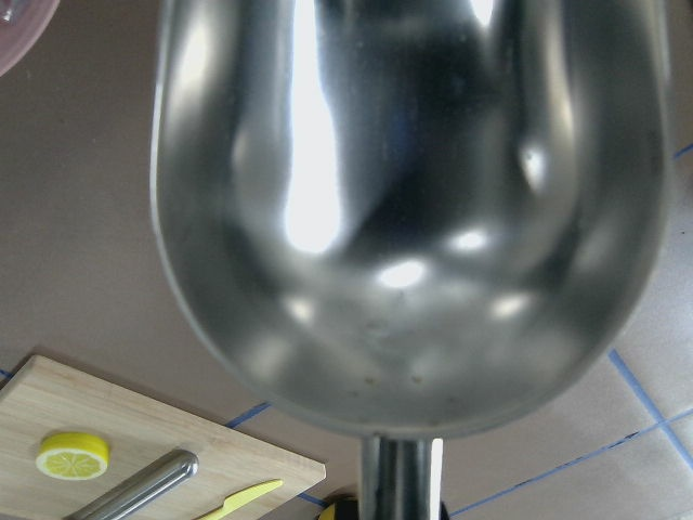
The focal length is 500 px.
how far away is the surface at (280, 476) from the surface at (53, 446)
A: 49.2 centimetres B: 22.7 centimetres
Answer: B
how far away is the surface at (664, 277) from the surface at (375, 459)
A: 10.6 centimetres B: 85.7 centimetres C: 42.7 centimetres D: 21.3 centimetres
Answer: C
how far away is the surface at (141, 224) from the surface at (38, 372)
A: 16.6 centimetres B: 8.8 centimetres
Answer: A
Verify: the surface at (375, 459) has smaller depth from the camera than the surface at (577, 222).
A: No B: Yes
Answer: B
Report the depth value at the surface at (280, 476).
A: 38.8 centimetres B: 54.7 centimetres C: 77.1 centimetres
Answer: B
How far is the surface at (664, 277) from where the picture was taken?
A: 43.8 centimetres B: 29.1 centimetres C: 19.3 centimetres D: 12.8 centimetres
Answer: A
